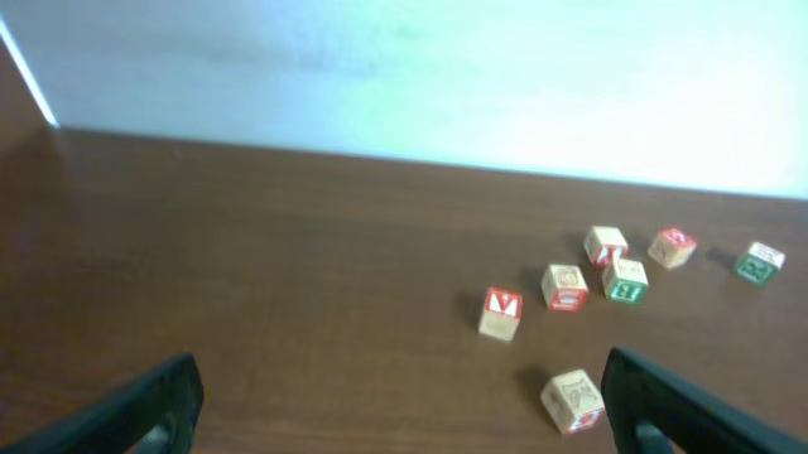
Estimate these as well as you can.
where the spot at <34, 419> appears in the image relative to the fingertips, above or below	below
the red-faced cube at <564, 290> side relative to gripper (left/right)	right
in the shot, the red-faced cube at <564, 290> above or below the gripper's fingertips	above
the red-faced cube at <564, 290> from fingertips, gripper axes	right by 149 mm, down by 147 mm, forward by 246 mm
